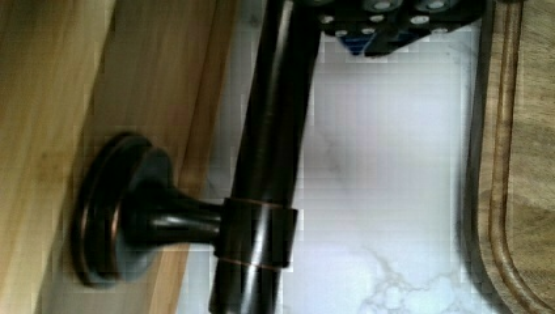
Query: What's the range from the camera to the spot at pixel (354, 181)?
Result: 0.217 m
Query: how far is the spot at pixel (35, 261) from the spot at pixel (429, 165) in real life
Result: 0.188 m
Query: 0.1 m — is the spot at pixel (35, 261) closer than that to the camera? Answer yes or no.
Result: yes
